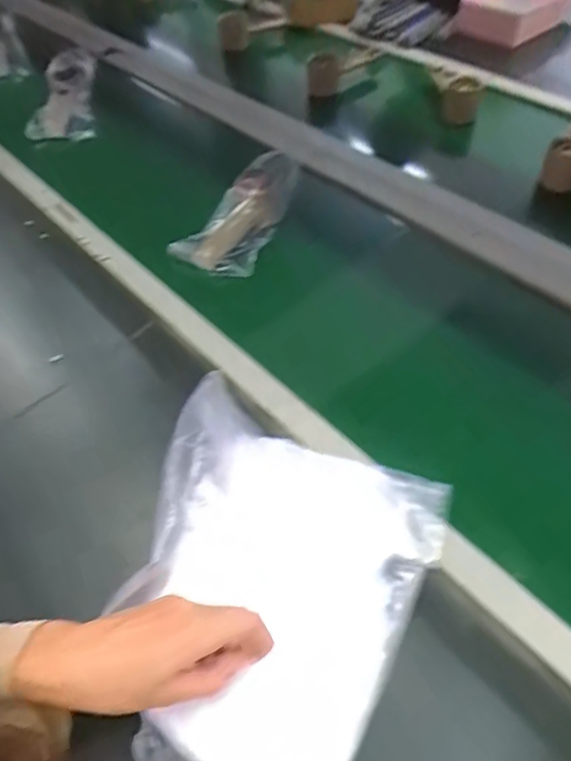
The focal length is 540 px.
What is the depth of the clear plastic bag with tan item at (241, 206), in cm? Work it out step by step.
Edges: (195, 267), (298, 164)
Physical size: about 19.1 cm
Size in the image = sqrt((298 - 195)^2 + (267 - 164)^2) = 146 px
Depth = focal length * physical size / size in the image = 540 * 19.1 / 146 = 70.6 cm
